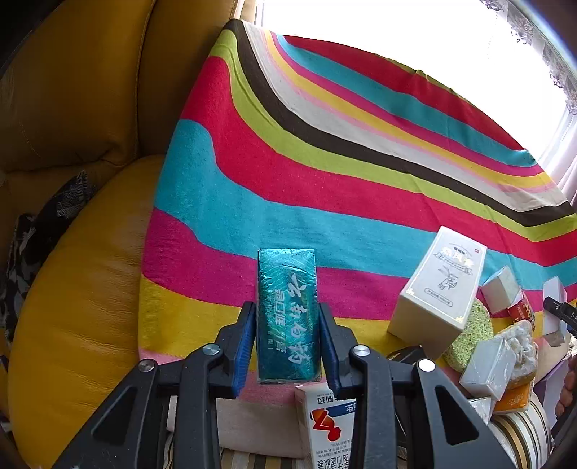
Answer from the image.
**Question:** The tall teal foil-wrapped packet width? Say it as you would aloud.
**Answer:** Twenty-eight millimetres

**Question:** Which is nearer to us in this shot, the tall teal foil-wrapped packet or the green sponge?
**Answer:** The tall teal foil-wrapped packet

